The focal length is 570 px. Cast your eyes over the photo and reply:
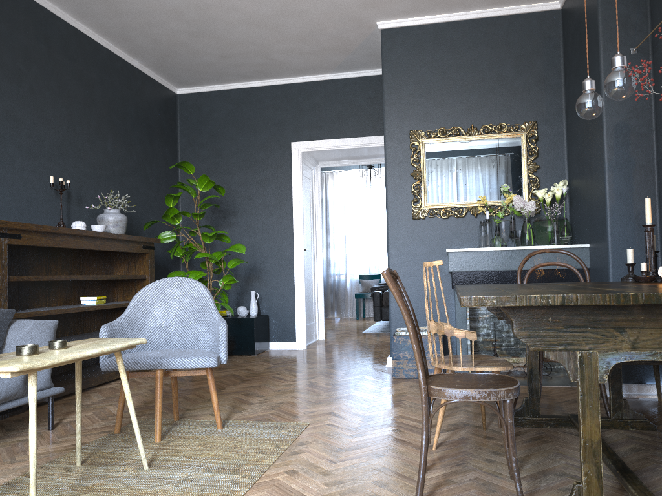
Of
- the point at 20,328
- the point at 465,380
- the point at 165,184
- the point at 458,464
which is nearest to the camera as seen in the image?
the point at 465,380

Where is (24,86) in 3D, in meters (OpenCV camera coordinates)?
(-2.26, -1.26, 4.23)

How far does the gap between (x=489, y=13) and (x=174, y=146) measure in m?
3.65

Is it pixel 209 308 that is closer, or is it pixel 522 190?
pixel 209 308

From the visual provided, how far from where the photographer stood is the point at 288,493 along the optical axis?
2.10 m

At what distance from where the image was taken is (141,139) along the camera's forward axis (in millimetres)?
5828

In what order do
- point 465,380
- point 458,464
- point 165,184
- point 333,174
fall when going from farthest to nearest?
point 333,174, point 165,184, point 458,464, point 465,380

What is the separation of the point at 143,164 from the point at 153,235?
739mm

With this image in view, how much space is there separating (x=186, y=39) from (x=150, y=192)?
5.26ft

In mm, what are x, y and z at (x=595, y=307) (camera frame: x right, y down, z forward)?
(800, 151, 1733)

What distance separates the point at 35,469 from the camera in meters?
1.80

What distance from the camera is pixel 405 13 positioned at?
4.85 meters

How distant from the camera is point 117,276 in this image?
4.63m

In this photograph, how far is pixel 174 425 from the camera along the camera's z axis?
3101mm

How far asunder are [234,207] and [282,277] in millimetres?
972

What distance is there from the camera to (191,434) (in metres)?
2.91

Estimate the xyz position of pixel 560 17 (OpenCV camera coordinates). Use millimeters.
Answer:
(1897, -1978, 4732)

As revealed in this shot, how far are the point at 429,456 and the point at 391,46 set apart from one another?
3704mm

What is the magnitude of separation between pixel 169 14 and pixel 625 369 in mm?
4340

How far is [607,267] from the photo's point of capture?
362 centimetres

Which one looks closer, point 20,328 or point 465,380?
point 465,380

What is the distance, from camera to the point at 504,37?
482 cm
